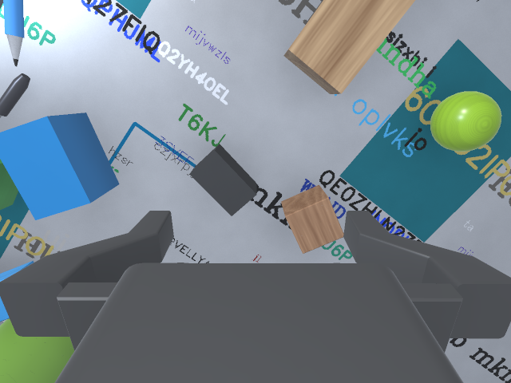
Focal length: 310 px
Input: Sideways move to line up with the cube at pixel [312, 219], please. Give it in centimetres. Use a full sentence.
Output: The horizontal offset in the image from the tool tip to the cube at pixel [312, 219] is 4.1cm right.
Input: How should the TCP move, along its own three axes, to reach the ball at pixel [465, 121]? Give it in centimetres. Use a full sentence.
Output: In the tool frame, the ball at pixel [465, 121] is offset from the fingertips by 13.9cm right, 2.1cm up and 10.3cm forward.
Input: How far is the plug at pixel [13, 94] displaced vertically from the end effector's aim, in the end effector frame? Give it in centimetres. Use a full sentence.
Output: In tool coordinates, the vertical delta from the gripper's pointing axis to the plug at pixel [13, 94] is 3.6cm up.
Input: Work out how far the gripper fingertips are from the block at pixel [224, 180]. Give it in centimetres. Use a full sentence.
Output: The distance from the fingertips to the block at pixel [224, 180] is 10.8cm.
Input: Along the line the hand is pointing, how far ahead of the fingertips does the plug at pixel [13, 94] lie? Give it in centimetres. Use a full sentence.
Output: The plug at pixel [13, 94] lies ahead of the gripper tips, along the gripper axis, by 13.1cm.
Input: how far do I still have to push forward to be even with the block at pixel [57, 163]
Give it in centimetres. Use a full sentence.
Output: For the fingertips to be even with the block at pixel [57, 163], the arm must advance 8.8cm.
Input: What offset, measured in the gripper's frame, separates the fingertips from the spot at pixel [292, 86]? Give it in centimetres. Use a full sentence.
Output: In the end effector's own frame, reaching the spot at pixel [292, 86] takes a move of 2.6cm right, 4.0cm up and 14.3cm forward.
